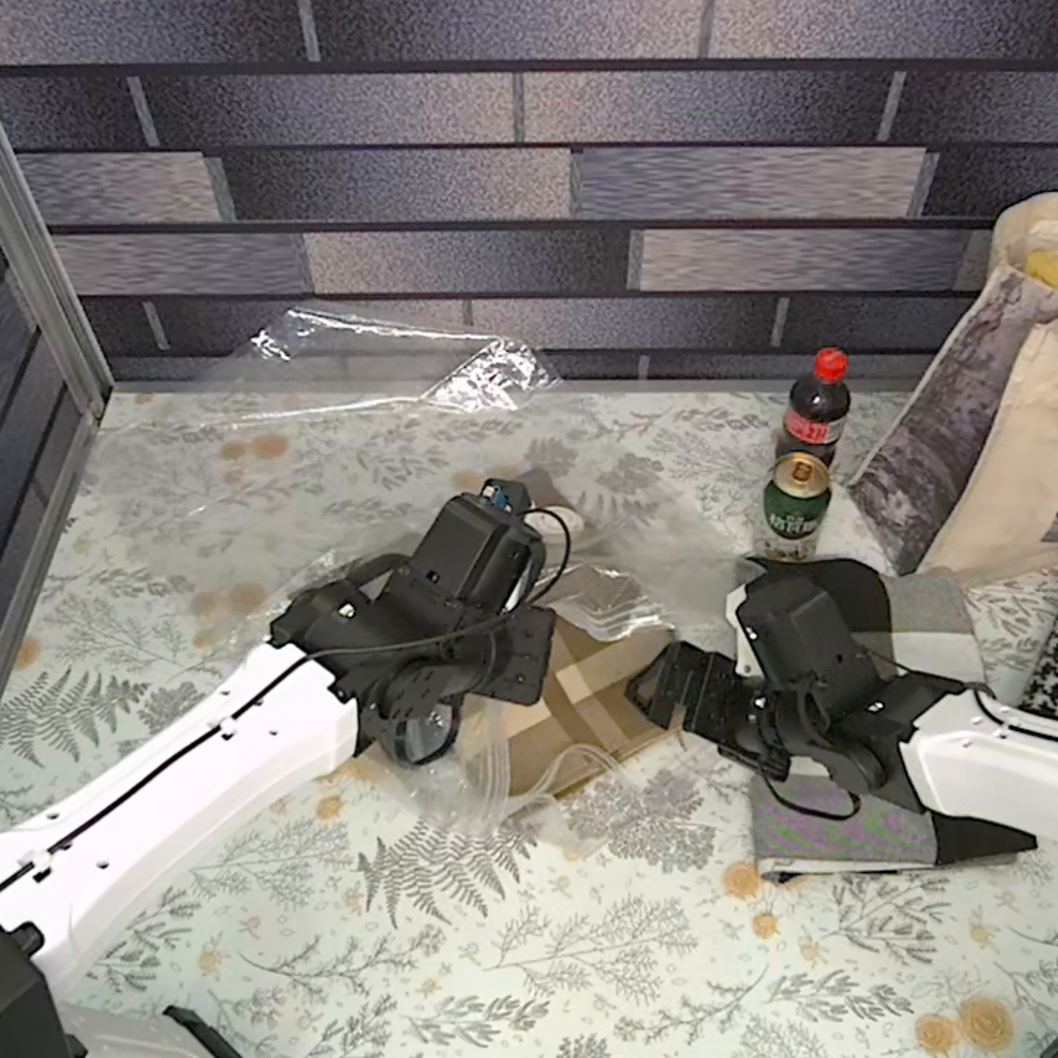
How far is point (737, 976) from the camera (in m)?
0.833
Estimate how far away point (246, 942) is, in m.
0.847
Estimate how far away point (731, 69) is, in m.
0.986
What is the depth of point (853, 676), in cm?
71.5
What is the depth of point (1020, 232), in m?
1.032
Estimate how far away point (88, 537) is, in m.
1.108
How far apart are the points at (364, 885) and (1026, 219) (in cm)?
86.4
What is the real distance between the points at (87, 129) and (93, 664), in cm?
51.1
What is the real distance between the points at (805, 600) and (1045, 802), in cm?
20.0
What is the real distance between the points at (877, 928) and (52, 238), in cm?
102.7
